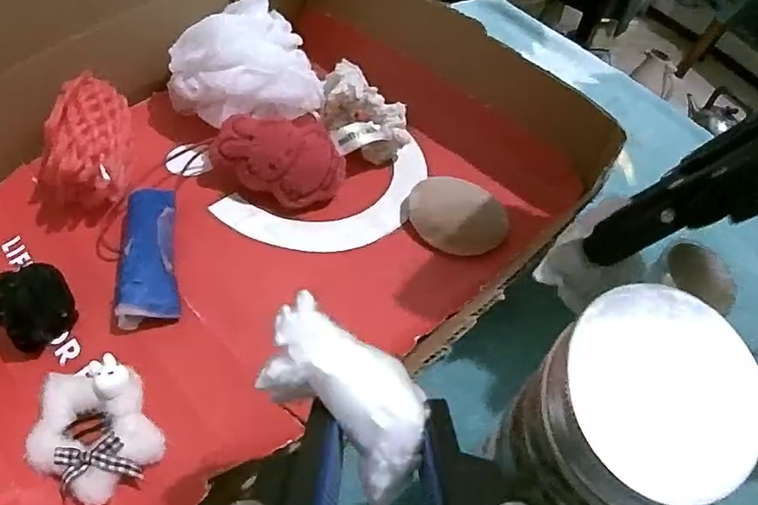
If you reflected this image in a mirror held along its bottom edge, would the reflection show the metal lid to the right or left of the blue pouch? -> right
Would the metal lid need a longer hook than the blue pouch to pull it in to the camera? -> no
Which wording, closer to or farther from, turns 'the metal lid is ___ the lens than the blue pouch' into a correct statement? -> closer to
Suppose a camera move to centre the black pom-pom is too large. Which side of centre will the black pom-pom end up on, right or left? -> right
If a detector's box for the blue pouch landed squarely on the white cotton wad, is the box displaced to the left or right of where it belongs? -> right
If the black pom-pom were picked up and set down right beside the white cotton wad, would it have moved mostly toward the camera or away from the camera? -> toward the camera
